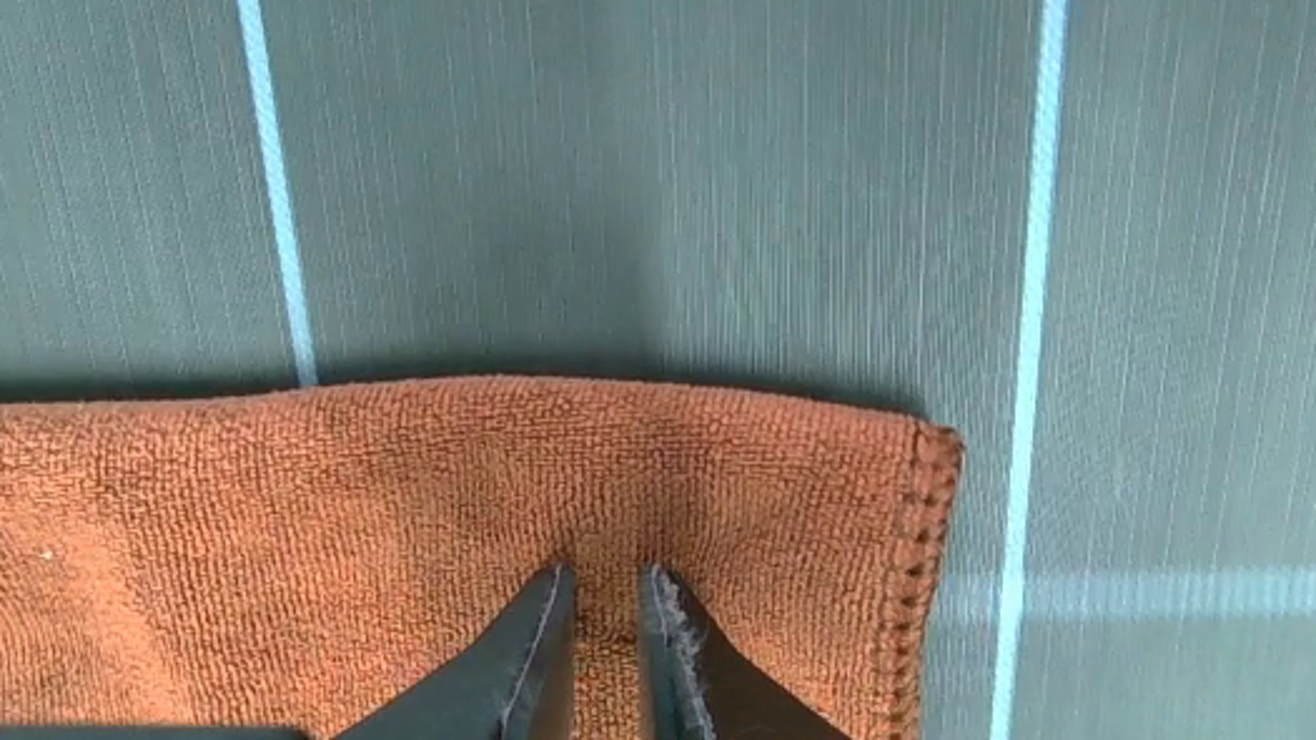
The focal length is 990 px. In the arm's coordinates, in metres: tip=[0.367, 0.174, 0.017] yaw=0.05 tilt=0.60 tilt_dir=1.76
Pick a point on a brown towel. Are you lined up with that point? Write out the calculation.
Brown towel: pixel (261, 558)
Going straight down, the gripper lands at: (602, 601)
Error right in the picture ≈ -0.050 m
Error up in the picture ≈ 0.007 m
Picture right, in the arm's axes = (cos(yaw), sin(yaw)) = (cos(0.05), sin(0.05)) = (0.999, 0.050)
Picture up, in the arm's axes = (-sin(yaw), cos(yaw)) = (-0.050, 0.999)
Move = error right × picture right + error up × picture up = -0.050 × (0.999, 0.050) + 0.007 × (-0.050, 0.999) = (-0.050, 0.004) m
Target = tip + move = (0.367, 0.174) + (-0.050, 0.004) = (0.317, 0.178) m
Distance to move = √((-0.050)² + 0.004²) = 0.050 m
Lined up (within 0.02 m)? 0.050 ≥ 0.02, so no
